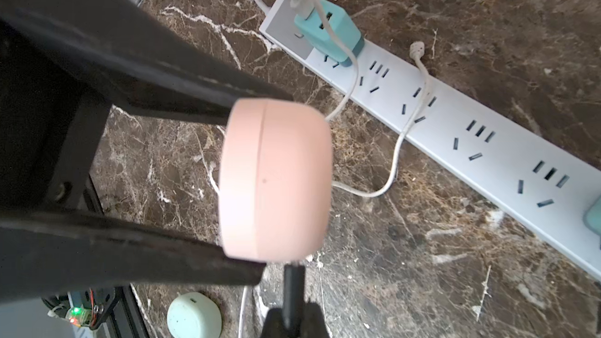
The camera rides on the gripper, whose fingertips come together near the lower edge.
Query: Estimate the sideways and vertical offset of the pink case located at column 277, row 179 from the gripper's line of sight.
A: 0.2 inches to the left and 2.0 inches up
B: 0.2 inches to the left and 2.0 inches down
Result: A
